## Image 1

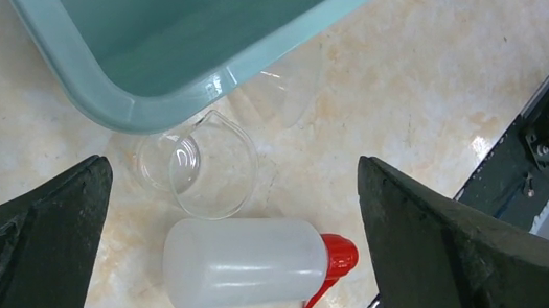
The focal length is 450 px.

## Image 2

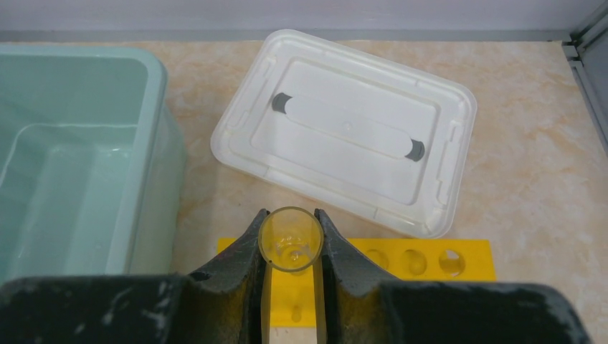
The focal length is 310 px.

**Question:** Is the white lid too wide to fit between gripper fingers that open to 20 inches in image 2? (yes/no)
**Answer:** no

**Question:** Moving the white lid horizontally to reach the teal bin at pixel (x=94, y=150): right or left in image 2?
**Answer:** left

